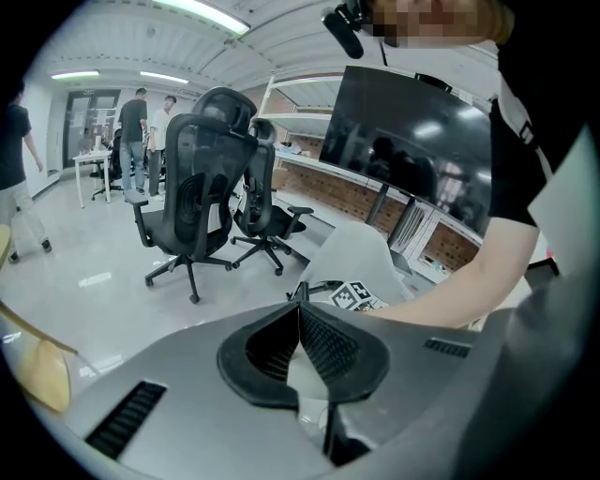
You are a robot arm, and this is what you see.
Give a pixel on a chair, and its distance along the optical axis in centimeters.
x=361, y=255, 55 centimetres
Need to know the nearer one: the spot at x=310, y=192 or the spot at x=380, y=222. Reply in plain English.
The spot at x=380, y=222 is nearer.
